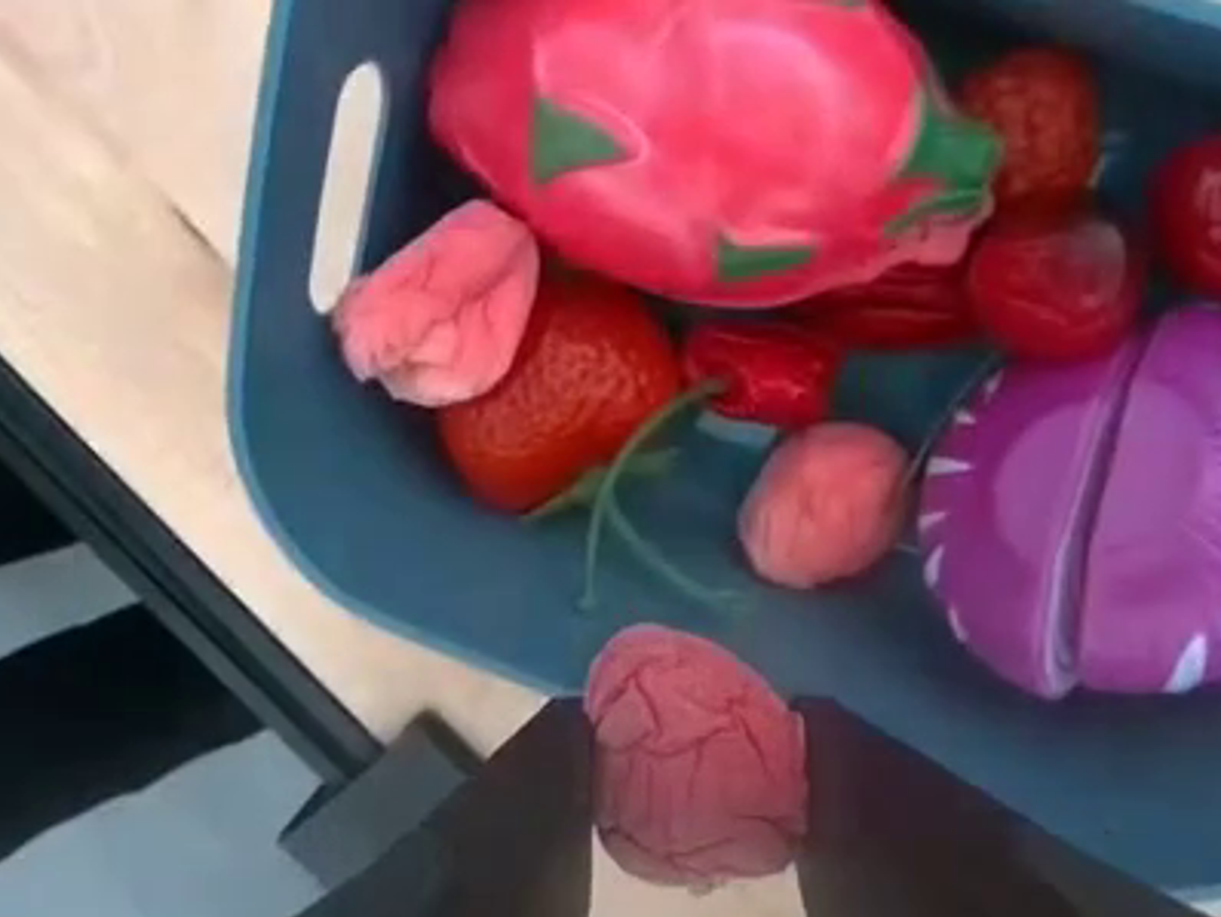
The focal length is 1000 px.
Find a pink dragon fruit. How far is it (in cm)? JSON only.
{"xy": [688, 124], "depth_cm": 11.8}
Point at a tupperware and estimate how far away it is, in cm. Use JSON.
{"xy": [400, 504], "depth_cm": 15.3}
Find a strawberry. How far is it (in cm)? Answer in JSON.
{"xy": [550, 387], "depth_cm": 14.8}
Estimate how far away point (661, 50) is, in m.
0.116
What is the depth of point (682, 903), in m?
0.226
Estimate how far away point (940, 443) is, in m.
0.147
